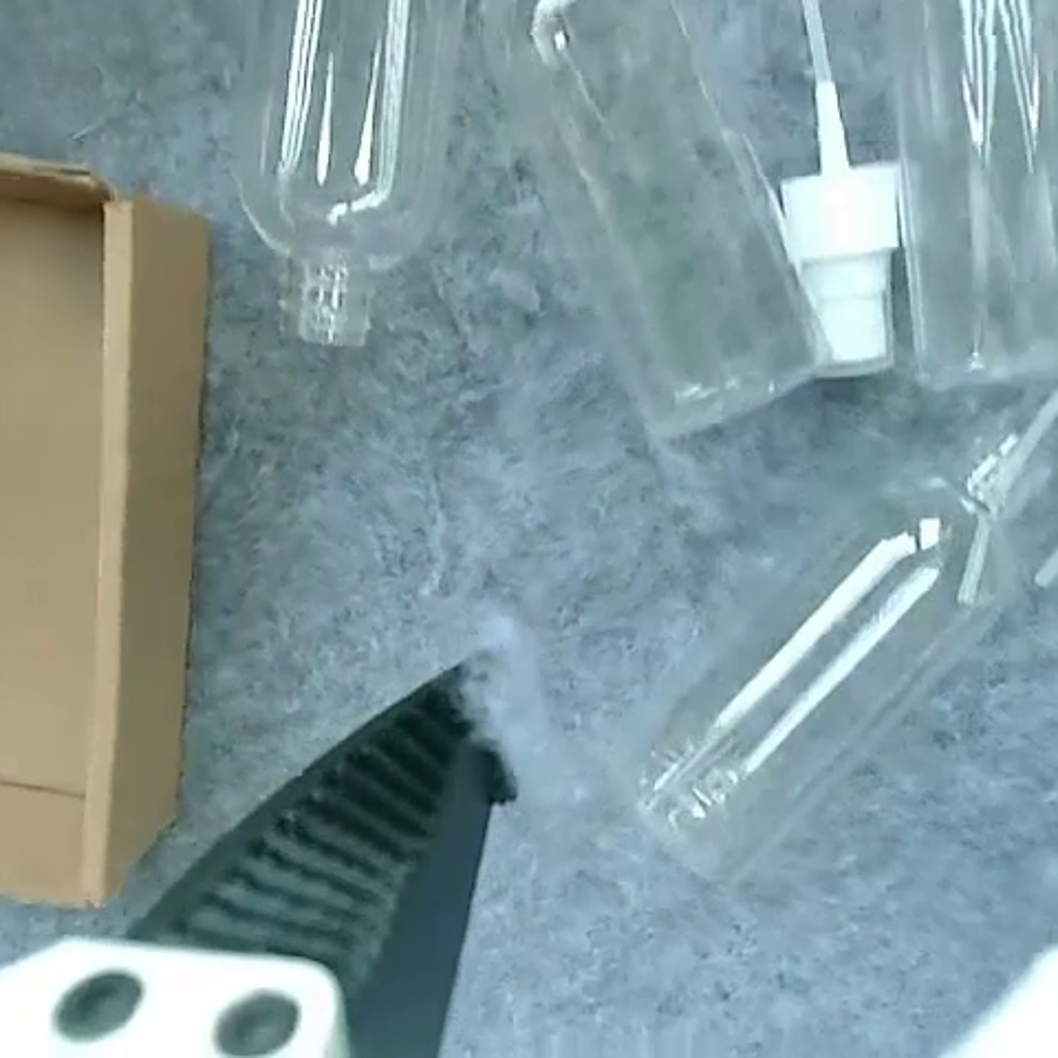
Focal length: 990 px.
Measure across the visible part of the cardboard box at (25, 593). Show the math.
Physical size ≈ 15.7 cm
Endpoints: (25, 159), (25, 898)
Size in the image = 898 - 159 = 739 px
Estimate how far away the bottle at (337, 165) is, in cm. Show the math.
Physical size ≈ 4.8 cm
Endpoints: (236, 153), (444, 178)
Size in the image = √((444 - 236)² + (178 - 153)²) = 209 px
Distance = focal length · physical size / size in the image = 990 · 4.8 / 209 = 22.7 cm
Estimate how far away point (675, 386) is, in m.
0.23
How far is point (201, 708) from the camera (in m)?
0.26
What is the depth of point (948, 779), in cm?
24.5
